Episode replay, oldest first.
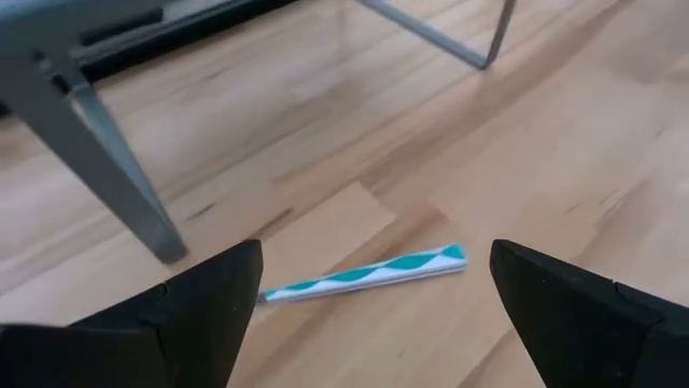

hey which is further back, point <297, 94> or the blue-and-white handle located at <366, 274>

point <297, 94>

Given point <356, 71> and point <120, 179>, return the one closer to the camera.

point <120, 179>

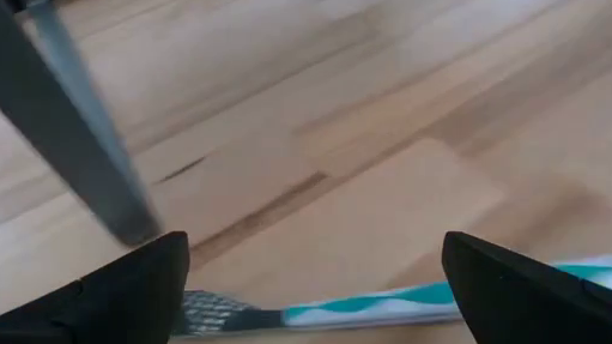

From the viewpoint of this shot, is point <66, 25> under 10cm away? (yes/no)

no

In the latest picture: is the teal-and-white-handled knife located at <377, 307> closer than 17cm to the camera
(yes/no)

yes

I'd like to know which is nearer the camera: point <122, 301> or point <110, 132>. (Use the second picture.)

point <122, 301>

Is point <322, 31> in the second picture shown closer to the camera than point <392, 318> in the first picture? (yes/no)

no

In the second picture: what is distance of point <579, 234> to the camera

14.8cm

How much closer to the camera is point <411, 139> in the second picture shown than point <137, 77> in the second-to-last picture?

15.4cm

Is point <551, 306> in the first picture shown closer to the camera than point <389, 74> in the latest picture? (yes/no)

yes

